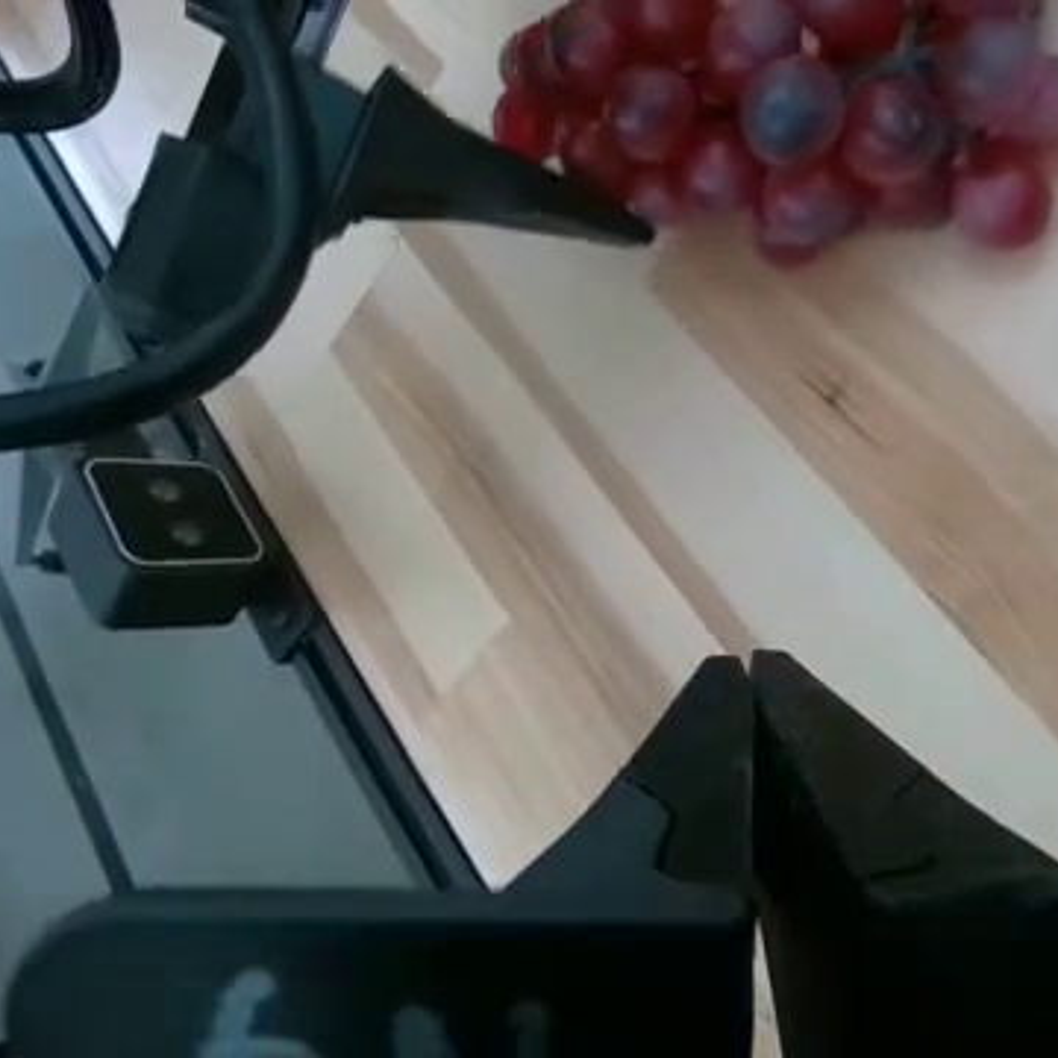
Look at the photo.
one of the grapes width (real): 2.0 cm.
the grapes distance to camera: 18.5 cm.
